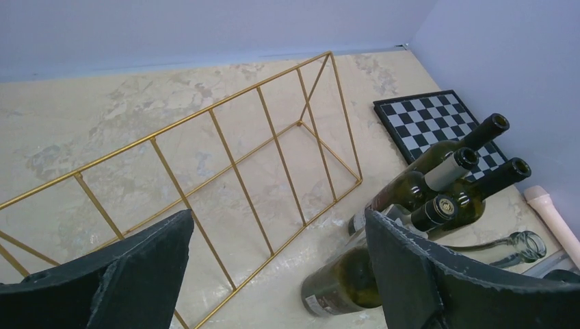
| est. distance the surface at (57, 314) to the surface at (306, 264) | 0.497 meters |
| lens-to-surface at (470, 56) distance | 0.834 meters |
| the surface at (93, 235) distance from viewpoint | 0.466 meters |
